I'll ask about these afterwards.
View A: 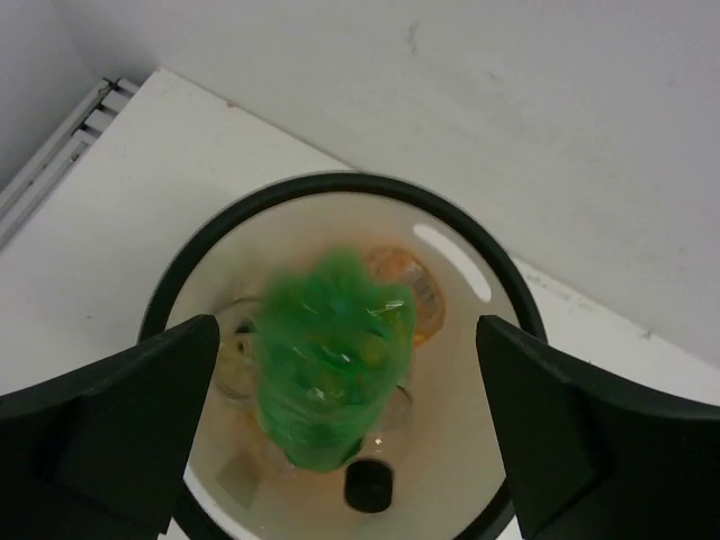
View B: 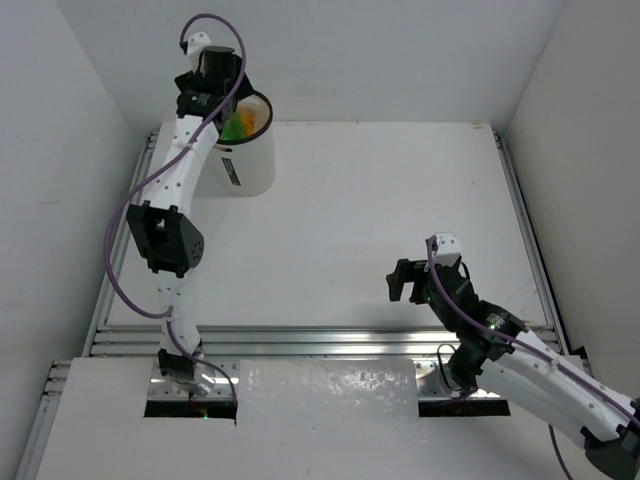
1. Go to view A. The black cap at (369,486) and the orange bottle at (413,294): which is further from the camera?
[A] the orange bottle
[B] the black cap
A
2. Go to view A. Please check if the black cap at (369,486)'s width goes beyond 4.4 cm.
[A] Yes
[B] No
B
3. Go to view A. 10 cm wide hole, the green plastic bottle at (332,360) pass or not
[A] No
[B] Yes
B
